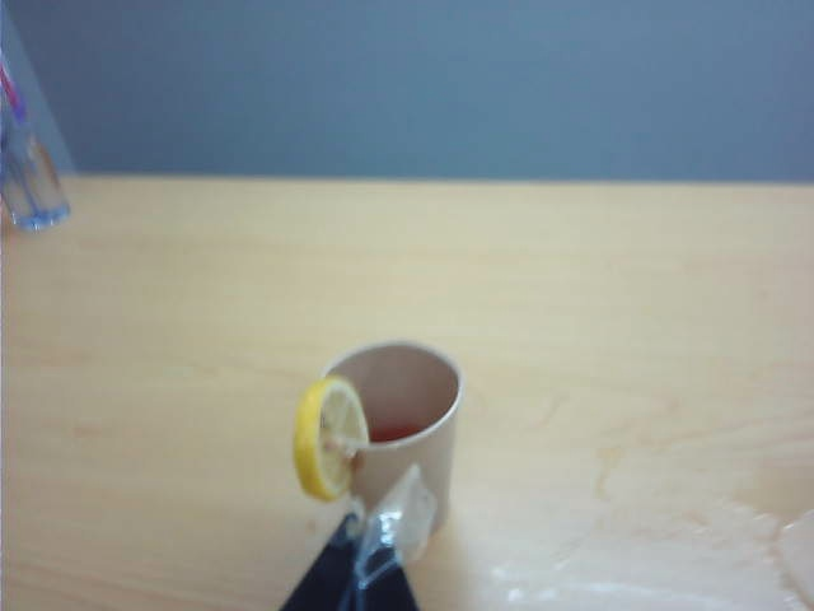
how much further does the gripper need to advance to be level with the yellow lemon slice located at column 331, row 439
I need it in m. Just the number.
0.126
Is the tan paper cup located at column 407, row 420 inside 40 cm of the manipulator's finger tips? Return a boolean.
true
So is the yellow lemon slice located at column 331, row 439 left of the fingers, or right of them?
left
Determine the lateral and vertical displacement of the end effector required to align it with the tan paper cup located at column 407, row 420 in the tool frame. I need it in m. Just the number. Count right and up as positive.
(0.001, -0.140)
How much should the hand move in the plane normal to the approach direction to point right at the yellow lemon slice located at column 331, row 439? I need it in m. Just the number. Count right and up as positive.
(-0.029, -0.092)
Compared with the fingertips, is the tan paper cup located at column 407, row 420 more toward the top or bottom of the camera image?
top
